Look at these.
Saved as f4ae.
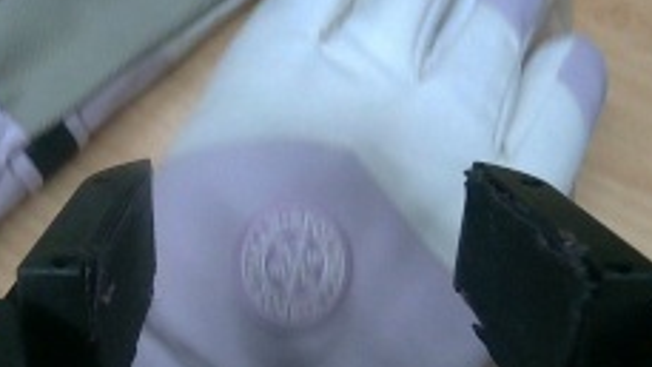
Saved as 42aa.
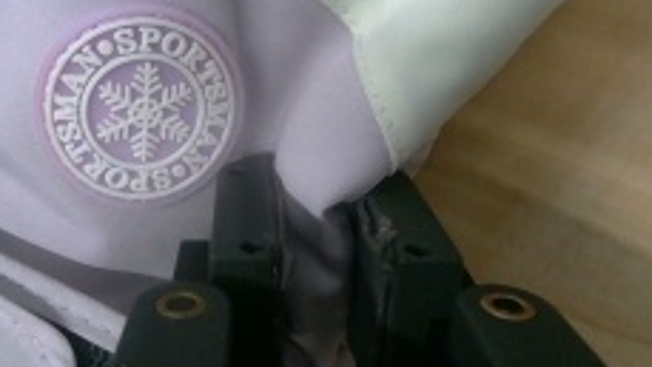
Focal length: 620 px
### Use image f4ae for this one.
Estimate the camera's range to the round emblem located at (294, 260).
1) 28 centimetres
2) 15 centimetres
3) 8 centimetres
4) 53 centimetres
2

